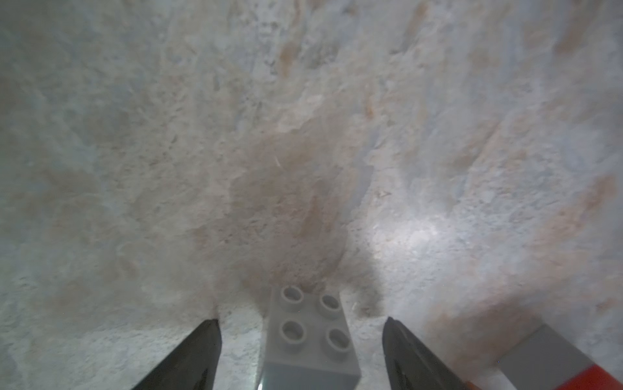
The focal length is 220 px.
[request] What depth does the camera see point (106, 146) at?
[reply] 2.6 inches or so.
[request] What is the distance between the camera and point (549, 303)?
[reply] It's roughly 4.0 inches from the lens.
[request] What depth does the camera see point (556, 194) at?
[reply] It's roughly 3.3 inches from the lens.
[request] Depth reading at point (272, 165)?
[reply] About 2.9 inches.
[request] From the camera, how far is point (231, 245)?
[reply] Roughly 3.2 inches.
